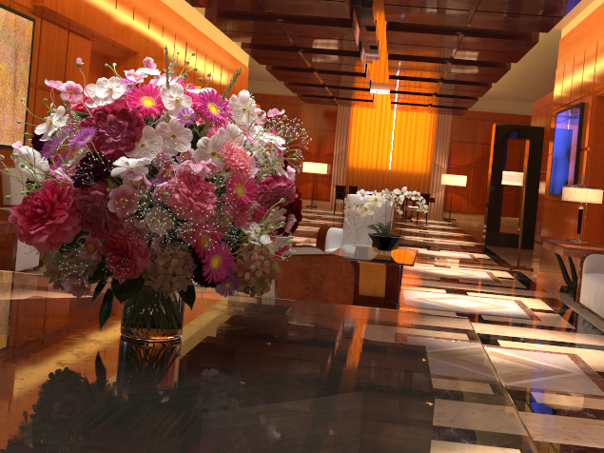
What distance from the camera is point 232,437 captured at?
51.3 inches

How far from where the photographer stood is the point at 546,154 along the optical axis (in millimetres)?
19200

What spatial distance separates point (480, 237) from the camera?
19.7 m

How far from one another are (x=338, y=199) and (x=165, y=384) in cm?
2261

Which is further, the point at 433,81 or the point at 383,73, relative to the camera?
the point at 383,73

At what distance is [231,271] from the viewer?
183 cm

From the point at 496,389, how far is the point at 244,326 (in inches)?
28.3

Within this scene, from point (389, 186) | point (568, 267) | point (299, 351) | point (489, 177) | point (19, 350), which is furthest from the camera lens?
point (389, 186)

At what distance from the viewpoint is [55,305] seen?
89.4 inches

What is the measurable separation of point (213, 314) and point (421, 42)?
35.8 feet

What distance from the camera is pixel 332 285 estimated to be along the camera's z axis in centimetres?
589

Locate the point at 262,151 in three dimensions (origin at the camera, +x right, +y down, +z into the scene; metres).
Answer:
(-0.10, -0.20, 2.20)

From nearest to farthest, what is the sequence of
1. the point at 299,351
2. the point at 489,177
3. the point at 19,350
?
the point at 19,350, the point at 299,351, the point at 489,177

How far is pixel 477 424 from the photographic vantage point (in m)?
1.47

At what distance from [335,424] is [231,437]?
0.63 feet

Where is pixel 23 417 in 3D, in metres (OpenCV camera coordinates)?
(-0.43, 0.29, 1.32)

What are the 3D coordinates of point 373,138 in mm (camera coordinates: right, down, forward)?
(2435, -3003, 28568)

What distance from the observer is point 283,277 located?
580 cm

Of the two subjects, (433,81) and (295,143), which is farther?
(295,143)

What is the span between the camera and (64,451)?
3.89 ft

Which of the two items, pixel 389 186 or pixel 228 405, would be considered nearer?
pixel 228 405

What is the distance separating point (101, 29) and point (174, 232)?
990 cm

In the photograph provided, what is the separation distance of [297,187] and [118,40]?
57.5ft
